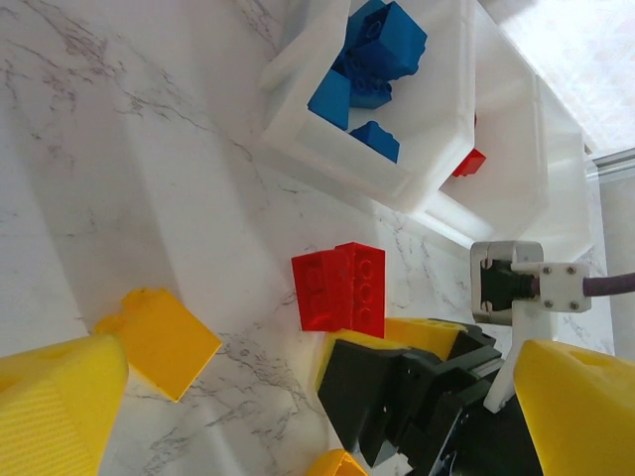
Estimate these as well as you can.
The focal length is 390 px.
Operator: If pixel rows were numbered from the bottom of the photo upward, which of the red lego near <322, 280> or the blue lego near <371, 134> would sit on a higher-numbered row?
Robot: the blue lego
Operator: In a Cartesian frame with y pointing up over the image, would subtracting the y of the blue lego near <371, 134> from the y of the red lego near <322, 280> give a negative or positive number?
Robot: negative
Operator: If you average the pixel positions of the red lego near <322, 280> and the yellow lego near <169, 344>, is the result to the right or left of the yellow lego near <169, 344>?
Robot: right
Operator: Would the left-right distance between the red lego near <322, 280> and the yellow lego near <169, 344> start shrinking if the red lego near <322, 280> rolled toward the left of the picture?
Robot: yes
